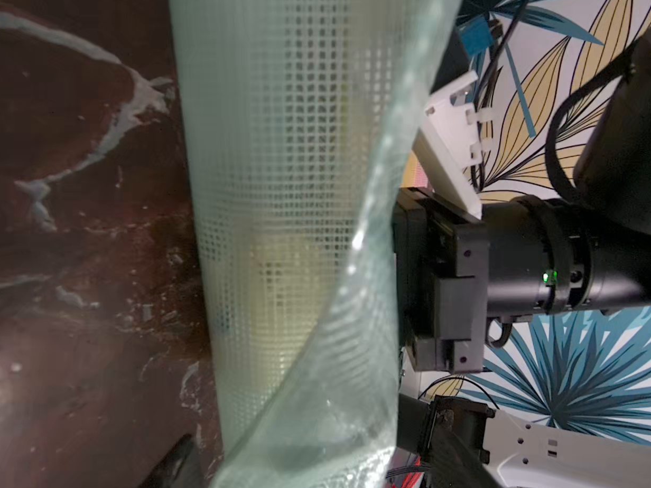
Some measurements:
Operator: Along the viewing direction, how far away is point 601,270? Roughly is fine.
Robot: Somewhere near 7 inches.
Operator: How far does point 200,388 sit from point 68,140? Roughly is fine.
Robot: Around 5 inches, point to point.
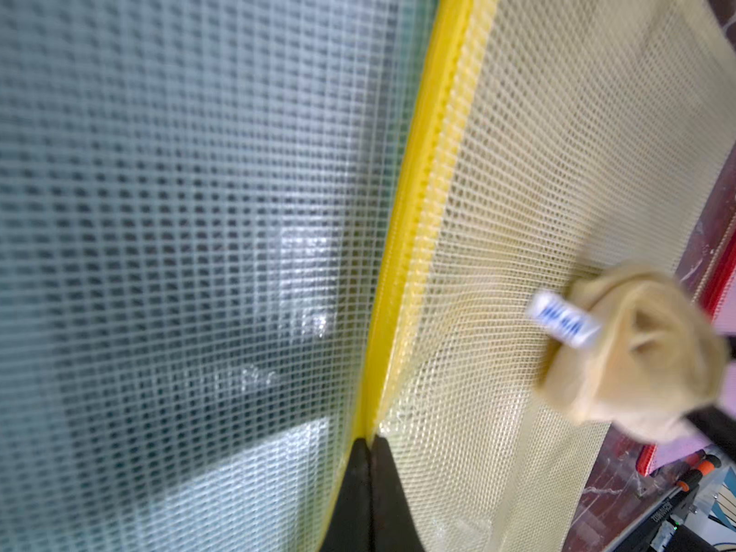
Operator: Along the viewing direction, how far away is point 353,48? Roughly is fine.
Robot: Somewhere near 3 inches.
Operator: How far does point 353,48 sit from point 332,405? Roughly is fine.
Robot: Around 4 inches, point to point.
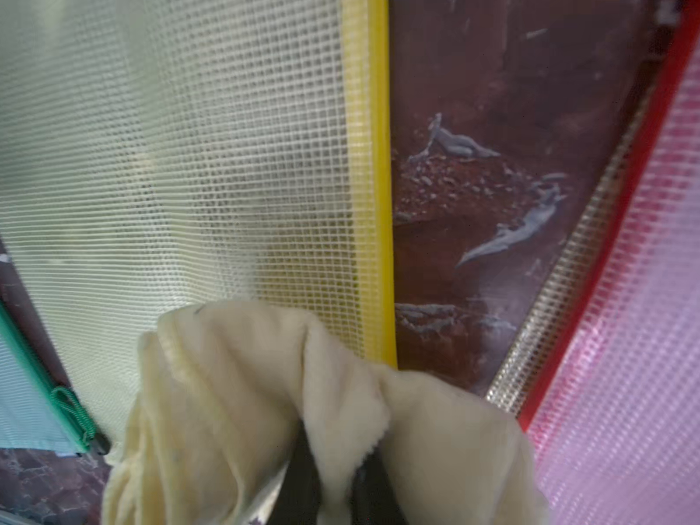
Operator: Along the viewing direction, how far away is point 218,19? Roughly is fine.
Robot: Somewhere near 4 inches.
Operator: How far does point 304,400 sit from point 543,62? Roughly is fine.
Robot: Around 4 inches, point to point.
